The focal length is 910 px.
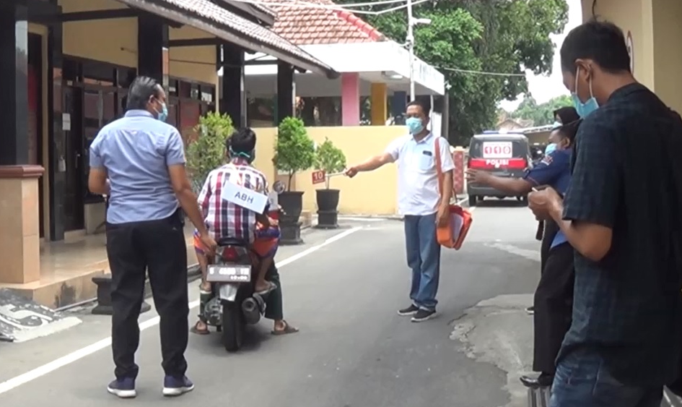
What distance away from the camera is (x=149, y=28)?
12993 millimetres

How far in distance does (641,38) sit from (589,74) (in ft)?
13.1

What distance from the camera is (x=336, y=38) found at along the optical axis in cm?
2361

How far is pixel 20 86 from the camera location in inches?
363

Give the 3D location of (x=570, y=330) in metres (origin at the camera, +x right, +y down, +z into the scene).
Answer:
(0.70, 0.39, 2.79)

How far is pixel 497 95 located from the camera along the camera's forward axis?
37.1 m

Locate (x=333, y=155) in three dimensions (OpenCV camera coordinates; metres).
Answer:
(-0.16, -0.97, 18.60)

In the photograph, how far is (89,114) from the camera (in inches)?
578

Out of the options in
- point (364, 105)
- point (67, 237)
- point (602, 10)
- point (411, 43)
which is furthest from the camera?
point (364, 105)

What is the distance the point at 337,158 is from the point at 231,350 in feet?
38.6

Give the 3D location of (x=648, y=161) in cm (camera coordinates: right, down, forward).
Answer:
(89, -12, 264)

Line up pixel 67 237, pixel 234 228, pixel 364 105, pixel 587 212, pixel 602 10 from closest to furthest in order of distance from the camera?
pixel 587 212 < pixel 234 228 < pixel 602 10 < pixel 67 237 < pixel 364 105

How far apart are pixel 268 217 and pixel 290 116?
12.4 metres

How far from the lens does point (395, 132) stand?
873 inches

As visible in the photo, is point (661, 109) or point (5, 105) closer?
point (661, 109)

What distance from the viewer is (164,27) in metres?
13.1

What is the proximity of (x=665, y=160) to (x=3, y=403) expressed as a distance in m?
4.62

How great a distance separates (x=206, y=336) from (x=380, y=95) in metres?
20.0

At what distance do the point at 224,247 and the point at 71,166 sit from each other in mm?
8124

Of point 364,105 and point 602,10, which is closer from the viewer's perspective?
point 602,10

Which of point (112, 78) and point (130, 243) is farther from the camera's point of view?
point (112, 78)

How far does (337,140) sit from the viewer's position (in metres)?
22.6

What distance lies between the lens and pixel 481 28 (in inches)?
1268
